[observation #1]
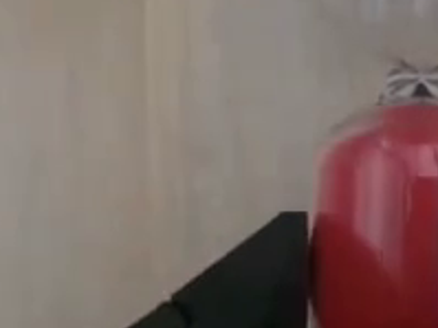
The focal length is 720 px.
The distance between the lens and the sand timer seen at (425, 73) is 10.8 cm.
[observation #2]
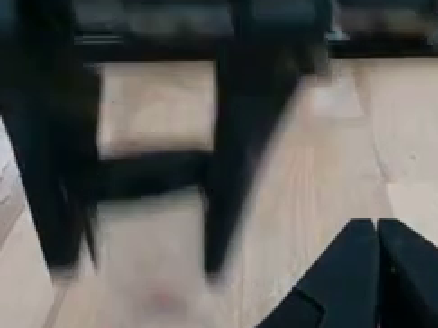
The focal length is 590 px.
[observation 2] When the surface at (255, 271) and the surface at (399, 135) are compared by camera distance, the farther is the surface at (399, 135).
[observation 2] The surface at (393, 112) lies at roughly 46.6 cm from the camera.
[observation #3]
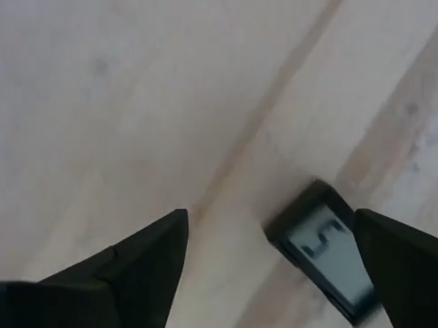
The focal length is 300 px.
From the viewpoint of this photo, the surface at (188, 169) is 12.9 cm away.
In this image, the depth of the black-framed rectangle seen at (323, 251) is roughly 12.2 cm.
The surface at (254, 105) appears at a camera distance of 12.6 cm.
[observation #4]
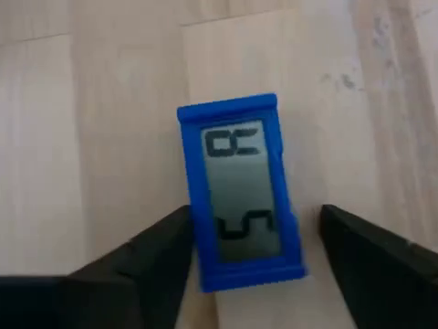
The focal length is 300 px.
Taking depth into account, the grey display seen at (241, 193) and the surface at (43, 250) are 7.7 cm apart.
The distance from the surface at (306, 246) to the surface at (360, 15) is 8.7 cm.
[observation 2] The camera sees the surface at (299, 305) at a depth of 7.1 cm.
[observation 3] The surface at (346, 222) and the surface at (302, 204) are 2.0 cm apart.
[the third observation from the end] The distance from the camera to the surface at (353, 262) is 8.3 cm.
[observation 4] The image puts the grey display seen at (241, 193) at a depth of 9.0 cm.
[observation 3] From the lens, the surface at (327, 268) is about 12.4 cm away.
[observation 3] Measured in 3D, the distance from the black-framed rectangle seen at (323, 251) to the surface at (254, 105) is 6.8 cm.
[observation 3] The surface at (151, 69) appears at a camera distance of 12.2 cm.
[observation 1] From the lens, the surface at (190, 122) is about 13.6 cm away.
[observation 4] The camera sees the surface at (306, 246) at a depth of 10.1 cm.
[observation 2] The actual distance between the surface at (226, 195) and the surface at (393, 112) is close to 32.8 cm.
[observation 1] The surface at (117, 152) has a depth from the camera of 13.8 cm.
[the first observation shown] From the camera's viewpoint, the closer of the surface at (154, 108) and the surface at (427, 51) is the surface at (427, 51).
